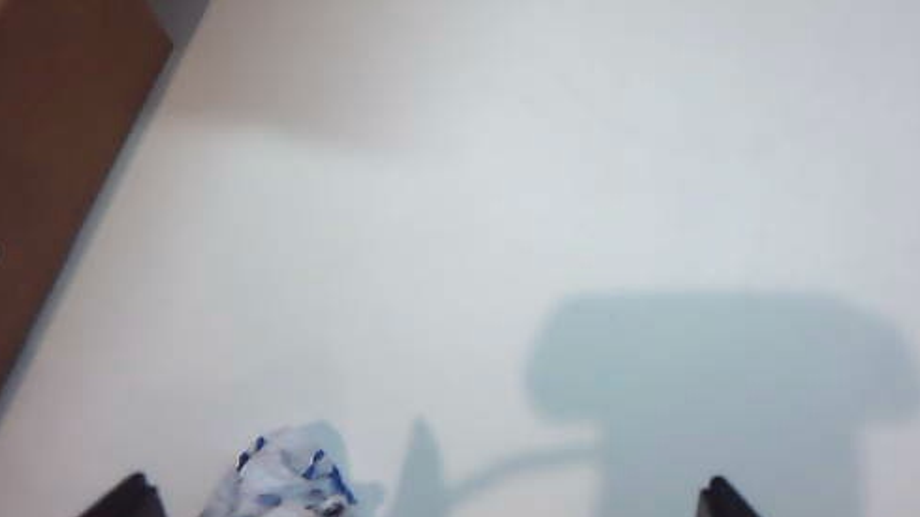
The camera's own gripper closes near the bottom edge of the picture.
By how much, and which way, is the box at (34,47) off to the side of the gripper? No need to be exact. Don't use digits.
Left ten centimetres.
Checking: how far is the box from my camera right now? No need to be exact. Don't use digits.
Twenty centimetres.
